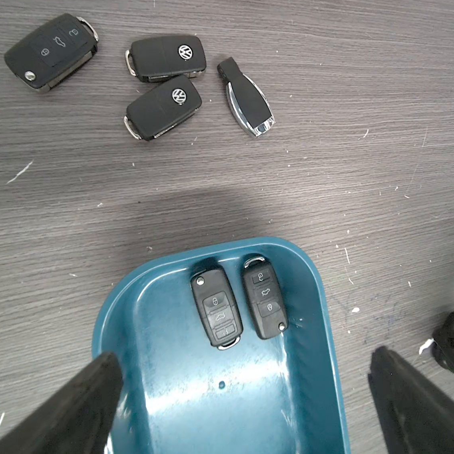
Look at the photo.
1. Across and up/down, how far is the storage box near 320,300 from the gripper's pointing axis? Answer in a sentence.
The in-plane displacement from the gripper axis to the storage box near 320,300 amounts to 0.062 meters to the right and 0.060 meters down.
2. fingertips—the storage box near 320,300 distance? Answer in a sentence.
The gap between the jaw tips and the storage box near 320,300 is about 0.129 meters.
